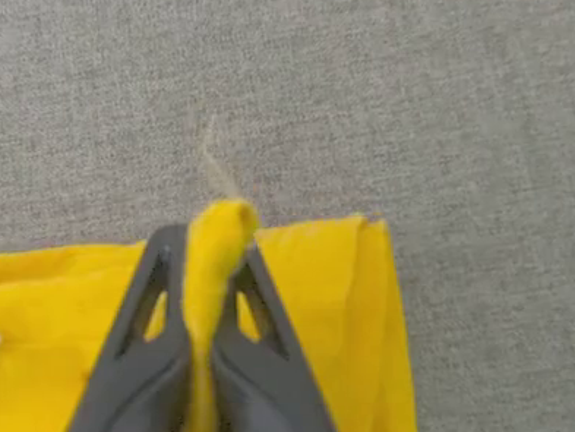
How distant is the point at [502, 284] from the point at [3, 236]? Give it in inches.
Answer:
The distance is about 4.6 inches.
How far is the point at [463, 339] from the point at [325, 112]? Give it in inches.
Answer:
The distance is about 2.4 inches.
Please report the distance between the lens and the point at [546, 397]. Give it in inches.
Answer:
Its depth is about 6.3 inches.
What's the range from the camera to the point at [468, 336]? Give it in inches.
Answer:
Estimated at 6.4 inches.
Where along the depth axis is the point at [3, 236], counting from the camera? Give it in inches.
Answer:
I'd say 6.8 inches.
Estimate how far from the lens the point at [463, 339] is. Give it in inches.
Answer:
It's roughly 6.4 inches from the lens.
